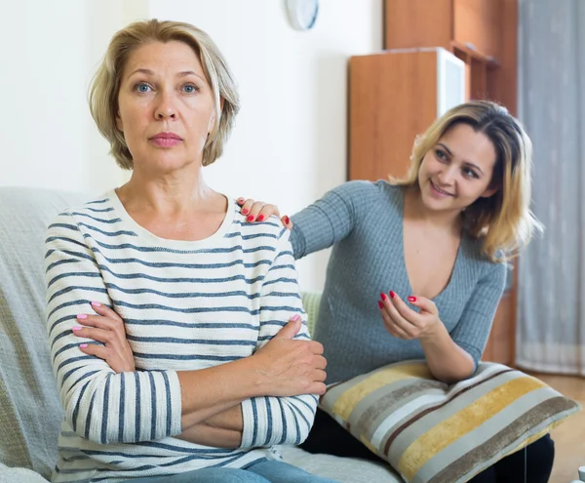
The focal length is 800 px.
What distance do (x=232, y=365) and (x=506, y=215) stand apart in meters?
1.07

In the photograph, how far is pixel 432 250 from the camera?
2049 mm

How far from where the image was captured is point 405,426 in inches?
68.4

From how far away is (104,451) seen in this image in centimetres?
120

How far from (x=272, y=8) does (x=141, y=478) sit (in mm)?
2577

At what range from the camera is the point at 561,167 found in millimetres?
4957

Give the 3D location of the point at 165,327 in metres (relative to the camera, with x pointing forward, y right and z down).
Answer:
(1.24, -0.20, 0.13)

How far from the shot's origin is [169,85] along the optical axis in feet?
4.38

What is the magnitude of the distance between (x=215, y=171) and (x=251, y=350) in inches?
70.5

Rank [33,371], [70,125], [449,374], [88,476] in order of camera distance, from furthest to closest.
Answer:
1. [70,125]
2. [449,374]
3. [33,371]
4. [88,476]

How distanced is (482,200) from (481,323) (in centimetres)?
33

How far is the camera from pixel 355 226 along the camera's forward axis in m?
2.01

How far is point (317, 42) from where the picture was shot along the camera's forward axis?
377 cm

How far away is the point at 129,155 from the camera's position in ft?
4.85

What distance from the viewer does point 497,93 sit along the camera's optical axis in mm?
5094

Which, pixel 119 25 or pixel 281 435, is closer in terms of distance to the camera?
pixel 281 435

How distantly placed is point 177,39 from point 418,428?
95cm

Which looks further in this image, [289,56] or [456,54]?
[456,54]

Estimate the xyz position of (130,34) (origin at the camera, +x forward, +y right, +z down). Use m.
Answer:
(1.36, -0.27, -0.35)

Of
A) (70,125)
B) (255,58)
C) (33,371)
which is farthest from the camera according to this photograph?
(255,58)

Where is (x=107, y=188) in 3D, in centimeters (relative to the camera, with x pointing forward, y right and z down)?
(258, -60, -17)

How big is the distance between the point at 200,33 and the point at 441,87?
277 centimetres

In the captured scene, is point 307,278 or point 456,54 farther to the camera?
point 456,54
